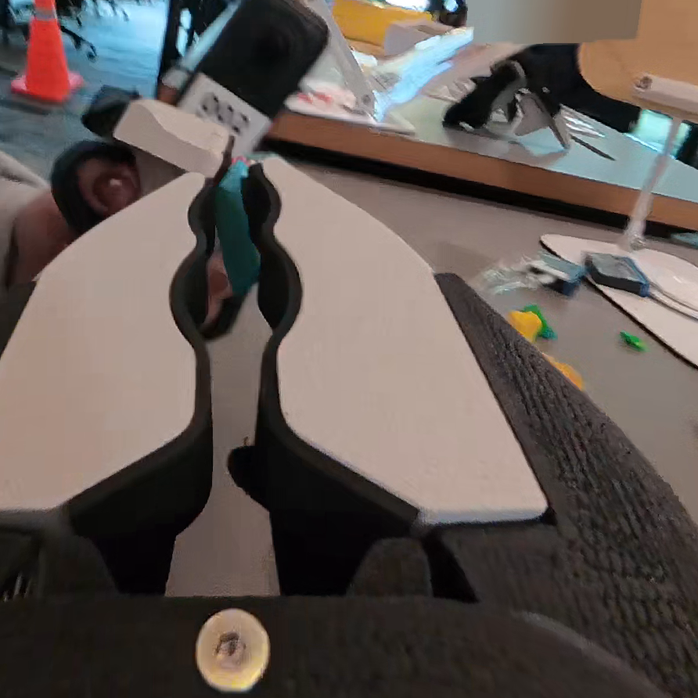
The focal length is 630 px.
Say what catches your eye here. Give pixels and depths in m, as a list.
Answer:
- teal brick (234, 233): 0.136 m

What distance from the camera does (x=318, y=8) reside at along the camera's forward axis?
613 millimetres

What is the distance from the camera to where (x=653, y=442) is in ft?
1.301

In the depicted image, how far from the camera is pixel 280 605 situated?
2.29 inches

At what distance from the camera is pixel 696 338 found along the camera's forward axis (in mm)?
532

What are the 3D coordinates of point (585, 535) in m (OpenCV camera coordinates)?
(0.022, 0.016, 0.072)

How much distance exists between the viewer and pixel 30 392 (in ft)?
0.243

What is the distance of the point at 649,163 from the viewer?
0.921 meters

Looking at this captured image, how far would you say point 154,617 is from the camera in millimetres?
56

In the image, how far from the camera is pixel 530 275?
55.2cm

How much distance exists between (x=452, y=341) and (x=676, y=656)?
0.038 m

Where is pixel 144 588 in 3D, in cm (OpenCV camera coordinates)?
(-7.0, 7.5, 22.1)
